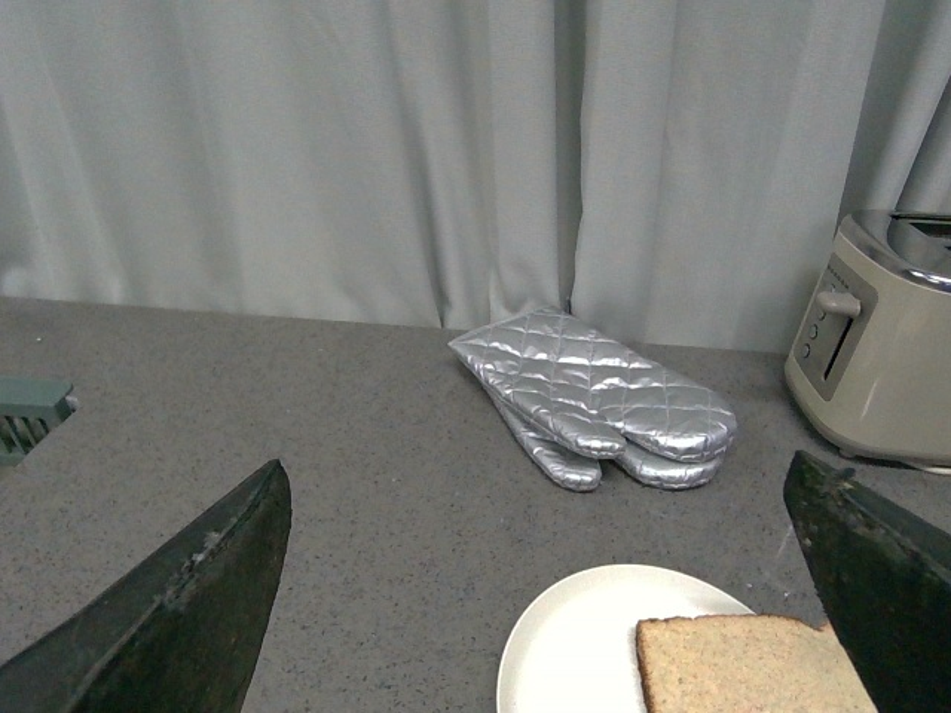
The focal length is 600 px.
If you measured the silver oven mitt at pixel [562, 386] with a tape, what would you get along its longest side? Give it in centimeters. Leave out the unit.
26.9
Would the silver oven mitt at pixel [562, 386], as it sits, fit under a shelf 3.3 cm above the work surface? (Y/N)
N
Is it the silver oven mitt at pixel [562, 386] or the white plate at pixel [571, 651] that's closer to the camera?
white plate
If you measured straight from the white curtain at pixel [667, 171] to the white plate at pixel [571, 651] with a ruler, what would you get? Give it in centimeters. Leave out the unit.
44.4
